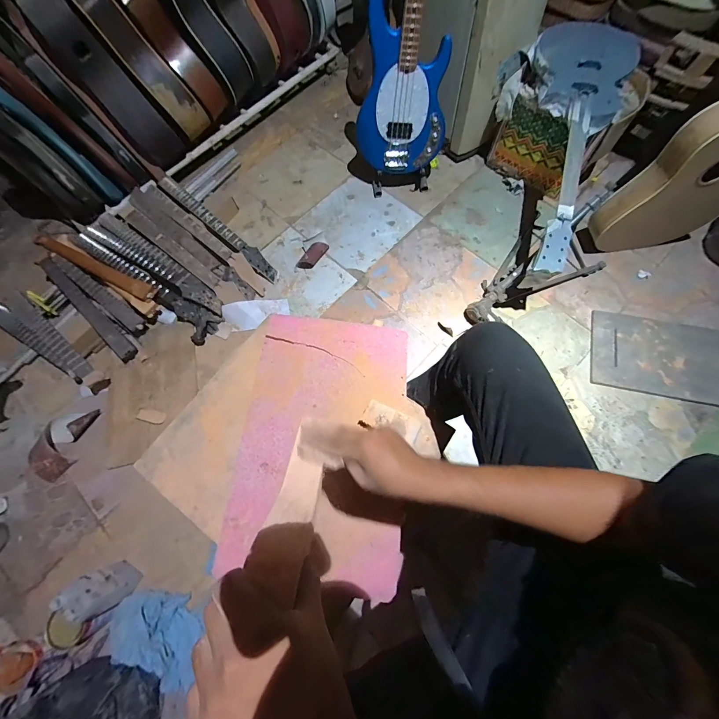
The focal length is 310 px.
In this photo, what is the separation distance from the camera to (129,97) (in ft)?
3.64

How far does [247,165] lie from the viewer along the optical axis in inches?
56.54

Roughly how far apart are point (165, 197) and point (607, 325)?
1.73 meters

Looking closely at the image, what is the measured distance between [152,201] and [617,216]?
1689 mm

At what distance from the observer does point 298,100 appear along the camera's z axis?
5.061 ft

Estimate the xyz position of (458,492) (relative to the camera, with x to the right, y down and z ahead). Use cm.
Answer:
(11.4, 15.4, 36.3)

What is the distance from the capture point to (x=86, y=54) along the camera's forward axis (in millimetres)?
1001

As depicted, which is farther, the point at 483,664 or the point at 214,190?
the point at 214,190

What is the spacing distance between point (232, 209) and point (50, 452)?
3.594 feet

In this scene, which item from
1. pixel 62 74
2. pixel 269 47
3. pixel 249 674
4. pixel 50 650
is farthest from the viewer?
pixel 269 47

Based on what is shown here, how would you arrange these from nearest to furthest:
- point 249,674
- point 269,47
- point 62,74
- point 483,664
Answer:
point 249,674, point 483,664, point 62,74, point 269,47

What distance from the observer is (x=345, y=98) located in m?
1.51

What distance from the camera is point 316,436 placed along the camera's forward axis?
41.6cm

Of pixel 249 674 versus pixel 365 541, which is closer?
pixel 249 674

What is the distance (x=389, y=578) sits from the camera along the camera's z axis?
56.1 centimetres

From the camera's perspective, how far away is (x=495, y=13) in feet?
3.12

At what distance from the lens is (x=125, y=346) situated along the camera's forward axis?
1.15 m

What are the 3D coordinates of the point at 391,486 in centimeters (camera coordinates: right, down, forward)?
(3.9, 15.3, 38.0)

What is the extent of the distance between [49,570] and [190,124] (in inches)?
63.98

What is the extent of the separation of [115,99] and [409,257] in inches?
45.93

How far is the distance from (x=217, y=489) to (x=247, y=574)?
466 mm

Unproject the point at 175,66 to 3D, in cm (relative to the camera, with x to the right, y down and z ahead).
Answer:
(-67.9, -108.4, 116.1)

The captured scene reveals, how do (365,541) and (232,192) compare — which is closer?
(365,541)
